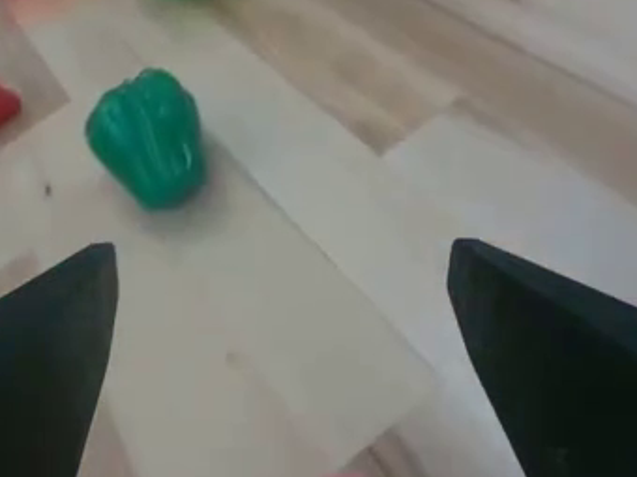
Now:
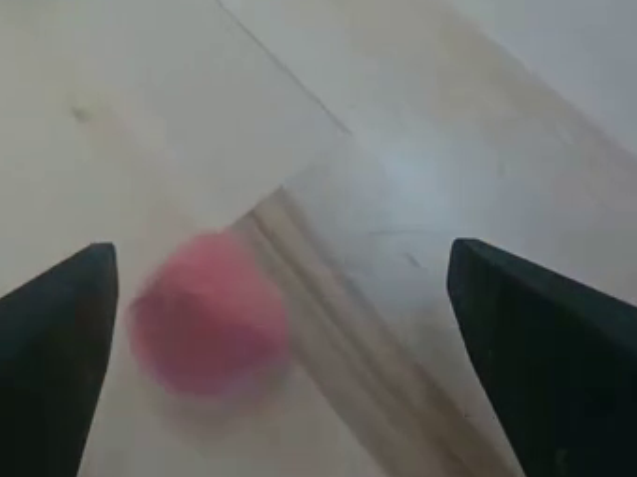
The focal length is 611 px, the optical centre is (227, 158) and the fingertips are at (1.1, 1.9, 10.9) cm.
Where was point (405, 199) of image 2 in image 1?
[491, 433]
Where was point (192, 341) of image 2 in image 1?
out of view
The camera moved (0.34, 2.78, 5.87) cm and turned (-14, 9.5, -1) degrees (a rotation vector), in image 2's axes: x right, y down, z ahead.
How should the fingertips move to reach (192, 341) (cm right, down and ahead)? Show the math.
Same point in image 1: out of view, so can't triangulate
Estimated depth ~ 11.6 cm
Right of the camera = (x - centre x) * depth / focal length = (192 - 227) * 11.6 / 611 = -0.7 cm
Down from the camera = (y - centre y) * depth / focal length = (341 - 158) * 11.6 / 611 = 3.5 cm
Offset = (right, down, depth) - fingertips = (-0.7, 3.5, 11.6) - (1.1, 1.9, 10.9) = (-1.8, 1.6, 0.7) cm
If I closed now, would that point be between the fingertips? maybe
